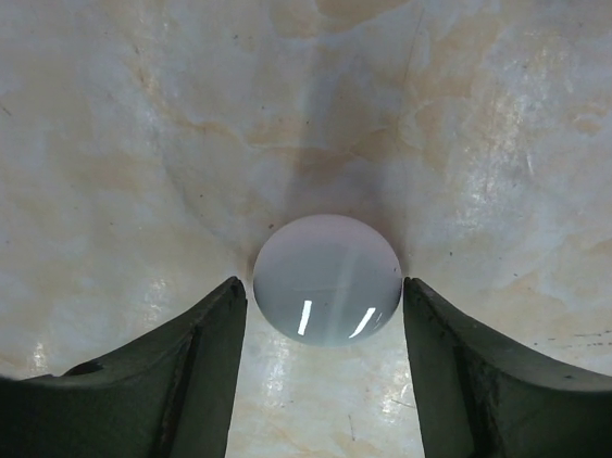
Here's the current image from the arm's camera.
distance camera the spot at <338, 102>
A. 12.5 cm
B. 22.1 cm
A
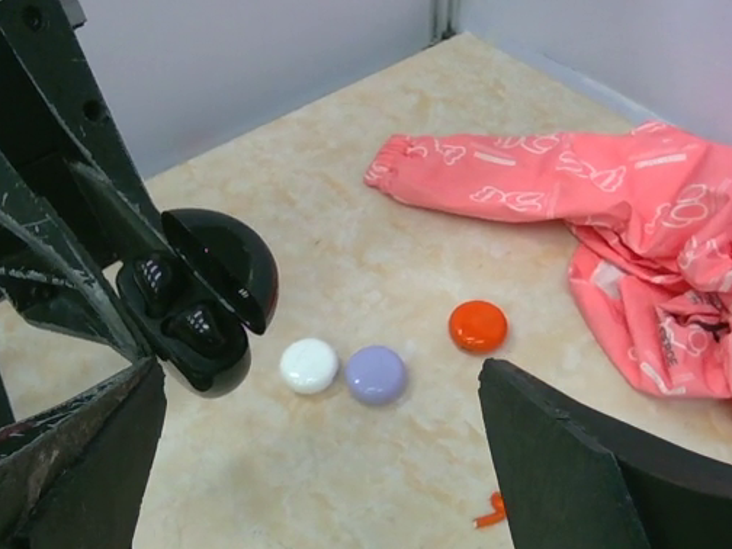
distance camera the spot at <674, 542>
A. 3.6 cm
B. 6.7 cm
B
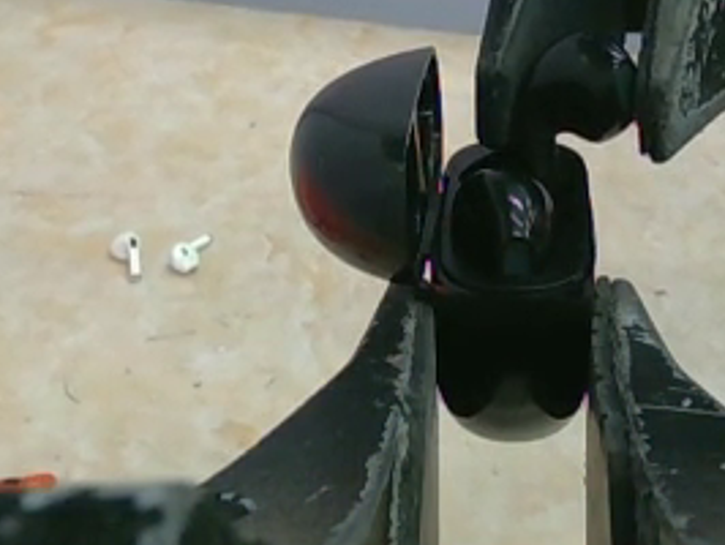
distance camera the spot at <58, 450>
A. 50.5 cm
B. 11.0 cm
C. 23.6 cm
A
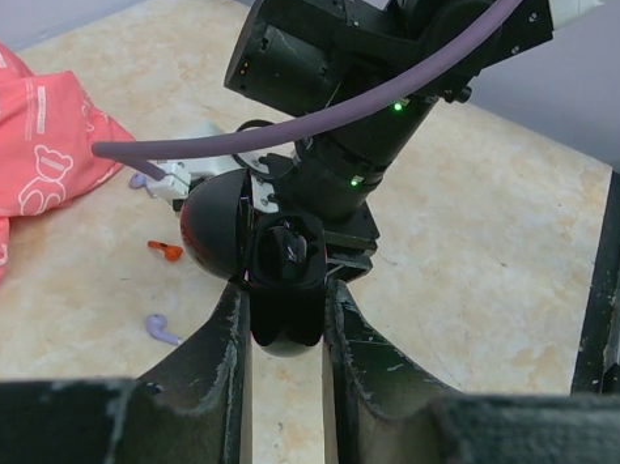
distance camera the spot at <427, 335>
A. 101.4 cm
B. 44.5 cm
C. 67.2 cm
B
